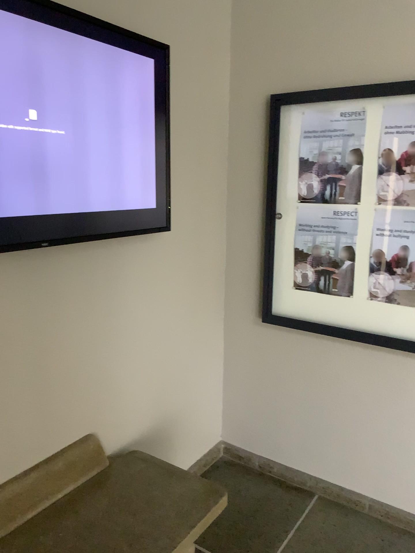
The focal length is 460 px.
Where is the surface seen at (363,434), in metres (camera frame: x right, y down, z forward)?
(0.76, 0.80, 2.24)

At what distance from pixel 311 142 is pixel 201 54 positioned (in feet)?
2.18

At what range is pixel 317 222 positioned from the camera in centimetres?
220

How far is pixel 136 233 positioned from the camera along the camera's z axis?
185 centimetres

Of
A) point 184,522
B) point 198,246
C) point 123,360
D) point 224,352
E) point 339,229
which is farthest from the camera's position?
point 224,352

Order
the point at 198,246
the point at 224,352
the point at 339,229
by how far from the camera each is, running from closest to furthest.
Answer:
1. the point at 339,229
2. the point at 198,246
3. the point at 224,352

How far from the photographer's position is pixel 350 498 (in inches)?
90.5

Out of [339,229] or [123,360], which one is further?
[339,229]

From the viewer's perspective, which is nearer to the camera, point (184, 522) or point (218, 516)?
point (184, 522)

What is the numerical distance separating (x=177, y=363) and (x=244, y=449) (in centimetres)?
76

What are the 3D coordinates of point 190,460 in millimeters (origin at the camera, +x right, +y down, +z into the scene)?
(-90, 1037, 2510)

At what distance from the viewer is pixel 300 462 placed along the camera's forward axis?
246 centimetres

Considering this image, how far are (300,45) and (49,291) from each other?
61.4 inches

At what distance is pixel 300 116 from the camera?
2.16 m

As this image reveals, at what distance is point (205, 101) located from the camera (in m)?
2.23

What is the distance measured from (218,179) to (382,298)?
1.00m

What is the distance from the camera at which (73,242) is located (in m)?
1.63

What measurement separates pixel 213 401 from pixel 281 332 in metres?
0.60

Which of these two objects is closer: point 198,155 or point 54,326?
point 54,326

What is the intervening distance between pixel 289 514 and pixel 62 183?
73.4 inches

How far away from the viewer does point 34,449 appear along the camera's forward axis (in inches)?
63.8

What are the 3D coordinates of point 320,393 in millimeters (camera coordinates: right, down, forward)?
(576, 624, 2336)

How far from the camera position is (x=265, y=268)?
240 centimetres
